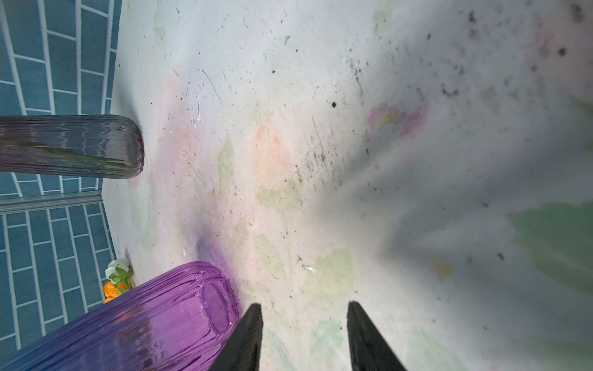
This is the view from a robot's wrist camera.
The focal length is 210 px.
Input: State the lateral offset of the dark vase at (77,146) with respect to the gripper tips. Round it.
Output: left by 35cm
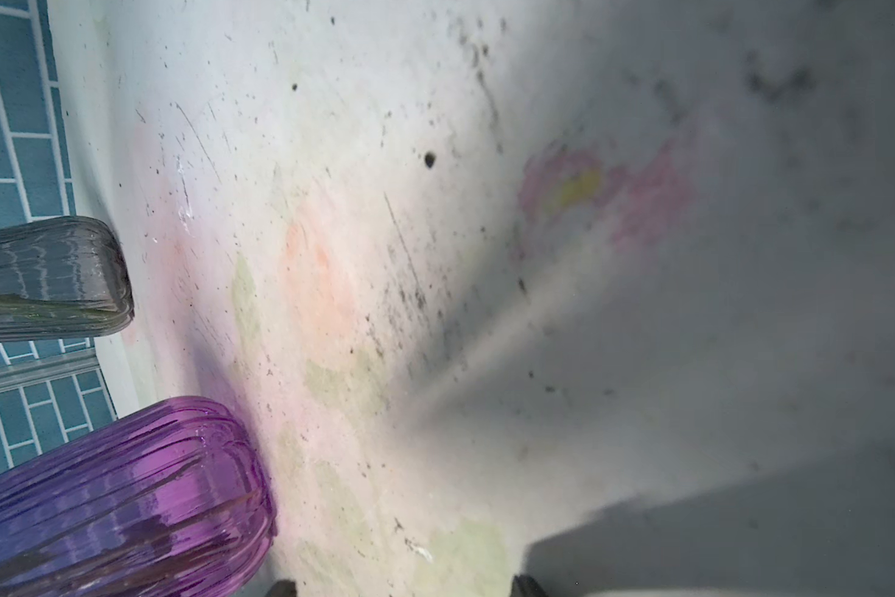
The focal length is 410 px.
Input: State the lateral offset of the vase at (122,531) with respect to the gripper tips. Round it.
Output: left by 13cm
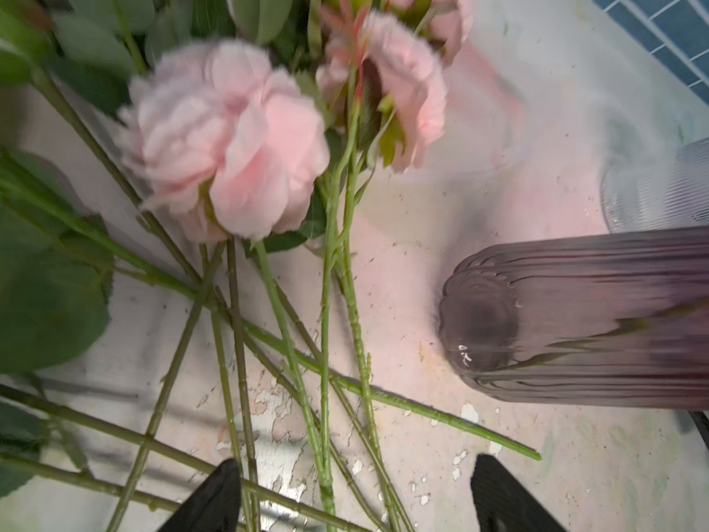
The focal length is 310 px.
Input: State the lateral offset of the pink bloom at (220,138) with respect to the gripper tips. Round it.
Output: left by 5cm
